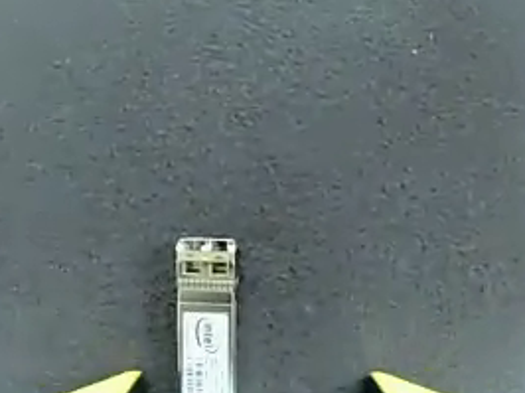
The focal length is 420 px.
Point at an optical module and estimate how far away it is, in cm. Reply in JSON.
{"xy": [206, 370], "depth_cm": 9.3}
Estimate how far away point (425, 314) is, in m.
0.097
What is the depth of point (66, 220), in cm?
10.0
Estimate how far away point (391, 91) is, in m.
0.101
